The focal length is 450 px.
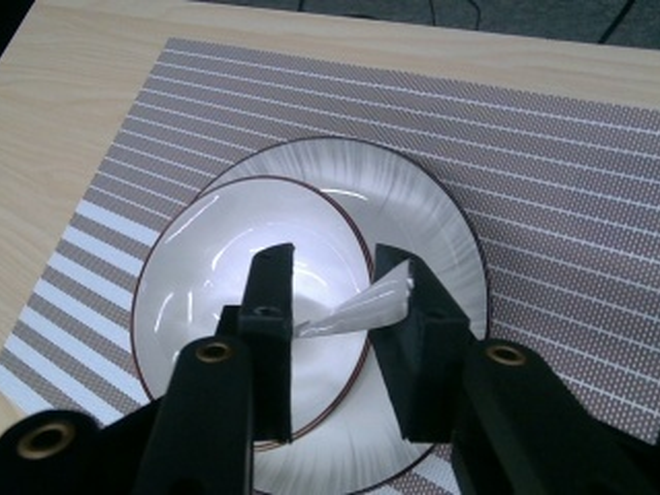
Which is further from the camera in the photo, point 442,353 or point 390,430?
point 390,430

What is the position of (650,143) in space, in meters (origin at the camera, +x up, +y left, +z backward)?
(0.051, -0.155, -0.232)

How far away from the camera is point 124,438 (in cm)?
6.1

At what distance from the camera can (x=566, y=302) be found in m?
0.22

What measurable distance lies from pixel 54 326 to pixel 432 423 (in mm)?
312

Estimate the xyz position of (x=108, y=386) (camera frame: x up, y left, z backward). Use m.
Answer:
(-0.090, 0.143, -0.277)

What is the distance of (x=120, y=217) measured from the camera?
0.32 metres

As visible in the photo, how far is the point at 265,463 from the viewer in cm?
21.7

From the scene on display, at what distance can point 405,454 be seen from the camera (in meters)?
0.20

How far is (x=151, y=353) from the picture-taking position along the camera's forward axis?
0.646ft

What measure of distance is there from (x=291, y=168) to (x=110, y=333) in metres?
0.17

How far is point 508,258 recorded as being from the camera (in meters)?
0.23

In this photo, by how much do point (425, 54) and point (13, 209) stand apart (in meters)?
0.35

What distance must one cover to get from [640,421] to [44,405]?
0.34 metres

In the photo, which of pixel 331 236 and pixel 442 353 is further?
pixel 331 236

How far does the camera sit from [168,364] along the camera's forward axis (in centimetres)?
19.8

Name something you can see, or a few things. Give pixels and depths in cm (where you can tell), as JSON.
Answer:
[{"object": "shiny handle", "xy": [361, 304]}, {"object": "bowl", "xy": [192, 258], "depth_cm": 21.5}]

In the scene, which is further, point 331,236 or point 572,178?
point 572,178
